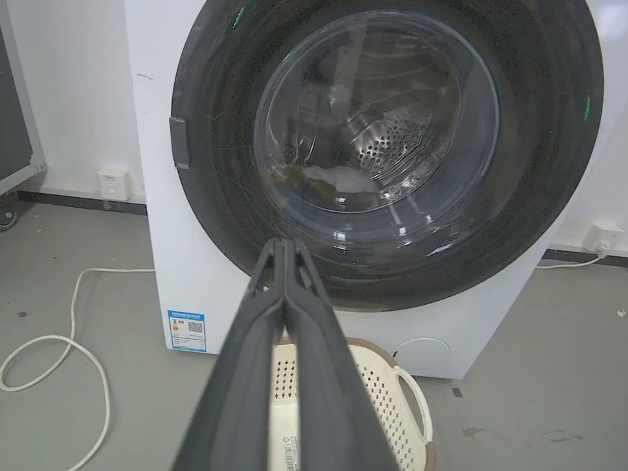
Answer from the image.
(1) The spot at pixel (x=621, y=64) closer than the spot at pixel (x=32, y=170)? Reply YES or NO.
Solution: YES
